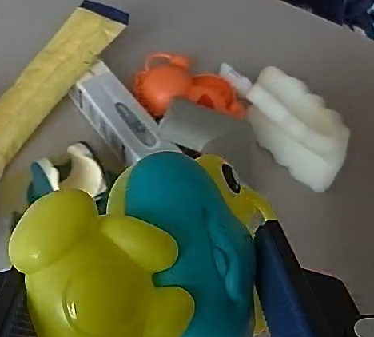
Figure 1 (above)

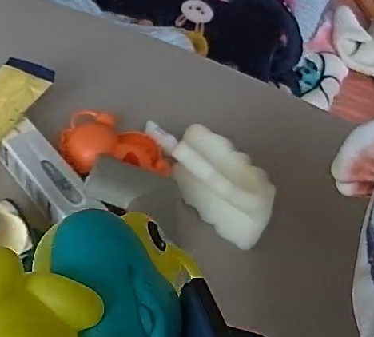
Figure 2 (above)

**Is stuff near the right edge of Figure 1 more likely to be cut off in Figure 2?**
no

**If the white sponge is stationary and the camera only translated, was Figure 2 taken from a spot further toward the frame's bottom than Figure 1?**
no

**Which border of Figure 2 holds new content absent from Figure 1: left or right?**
right

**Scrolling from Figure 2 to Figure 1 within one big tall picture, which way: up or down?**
down

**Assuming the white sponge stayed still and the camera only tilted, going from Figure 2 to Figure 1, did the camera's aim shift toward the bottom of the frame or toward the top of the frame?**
toward the bottom of the frame

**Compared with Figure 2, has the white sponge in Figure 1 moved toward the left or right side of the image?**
right

